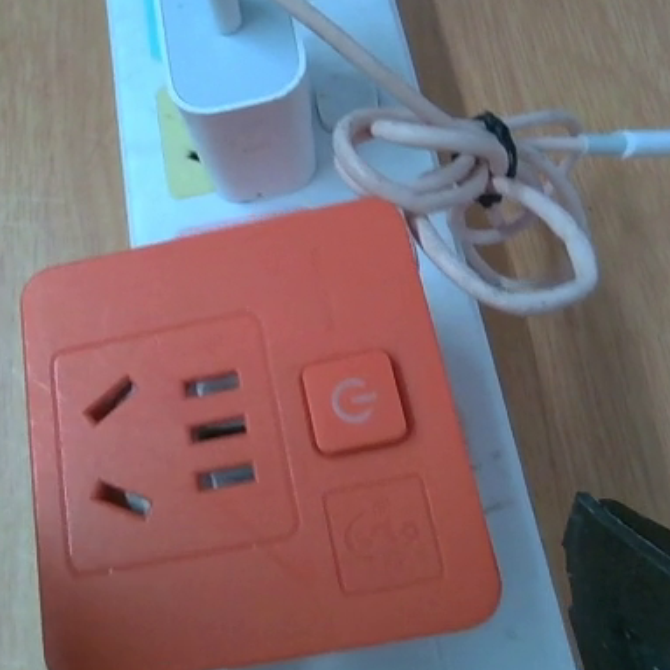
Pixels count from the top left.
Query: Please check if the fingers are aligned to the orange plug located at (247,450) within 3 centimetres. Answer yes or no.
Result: yes
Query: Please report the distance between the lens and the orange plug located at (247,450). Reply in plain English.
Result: It's roughly 9.1 centimetres from the lens.
